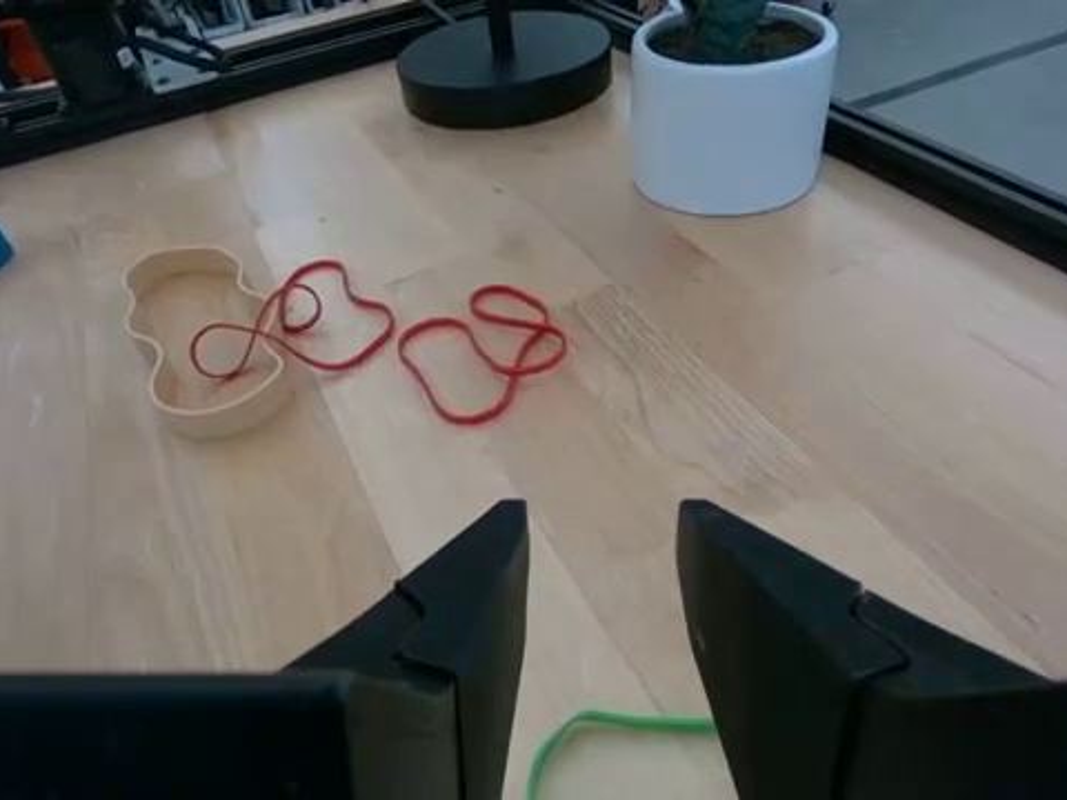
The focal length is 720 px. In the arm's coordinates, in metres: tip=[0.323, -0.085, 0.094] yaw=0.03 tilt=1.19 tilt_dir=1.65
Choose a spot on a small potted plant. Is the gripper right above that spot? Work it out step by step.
Small potted plant: pixel (732, 56)
Spot straight below the gripper: (625, 786)
Gap right in the picture ≈ 0.083 m
Gap up in the picture ≈ 0.297 m
Picture right, in the arm's axes = (cos(yaw), sin(yaw)) = (cos(0.03), sin(0.03)) = (1.000, 0.030)
Picture up, in the arm's axes = (-sin(yaw), cos(yaw)) = (-0.030, 1.000)
Move = gap right × picture right + gap up × picture up = 0.083 × (1.000, 0.030) + 0.297 × (-0.030, 1.000) = (0.074, 0.299) m
Target = tip + move = (0.323, -0.085) + (0.074, 0.299) = (0.397, 0.214) m
Distance to move = √(0.074² + 0.299²) = 0.308 m
Lined up (within 0.02 m)? 0.308 ≥ 0.02, so no
